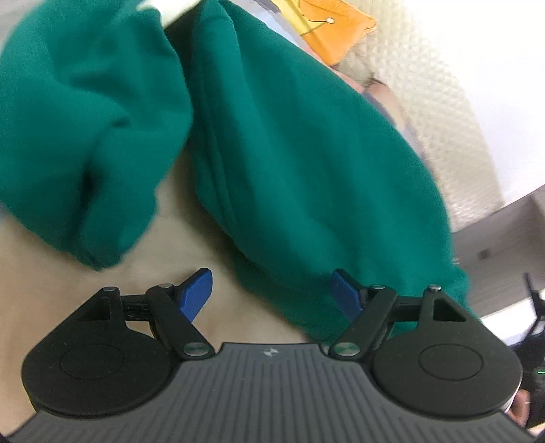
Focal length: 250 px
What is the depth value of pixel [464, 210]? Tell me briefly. Pixel [464, 210] is at a depth of 44.4 inches.
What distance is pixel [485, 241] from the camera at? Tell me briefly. The distance between the lens and pixel [485, 241] is 46.8 inches.
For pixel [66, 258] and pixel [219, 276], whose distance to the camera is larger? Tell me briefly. Given pixel [66, 258] and pixel [219, 276], the farther one from the lens is pixel [219, 276].
